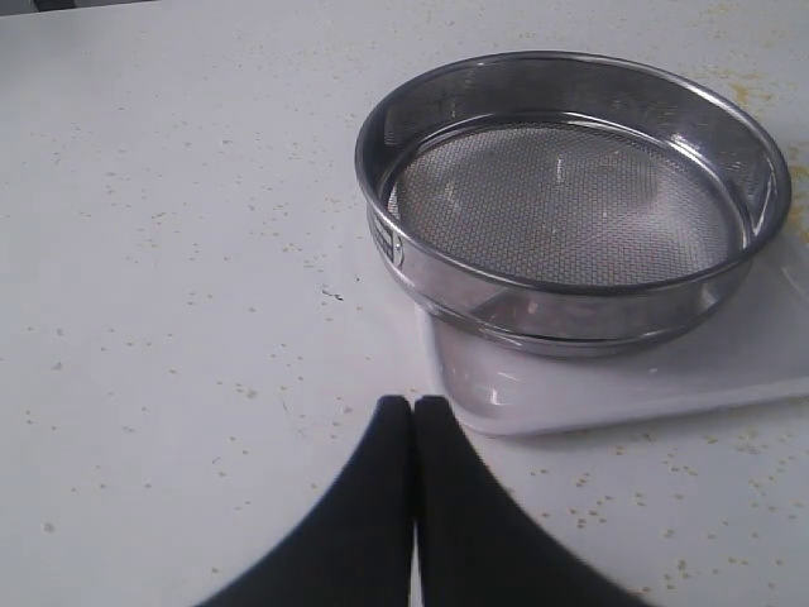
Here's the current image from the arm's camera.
Q: Does the direction the gripper faces take it within 4 cm of the sieve at 571,202?
a) Yes
b) No
A: b
Q: The white tray at 746,357, left or right of the fingertips, and how much?
a) left 15 cm
b) right 15 cm
A: b
Q: Still short of the white tray at 746,357 after the jaws advance 21 cm straight ahead?
a) No
b) Yes
A: a
Q: How far is the sieve at 571,202 in front of your fingers, counting only the direction they point?
a) 24 cm
b) 16 cm
c) 36 cm
A: a
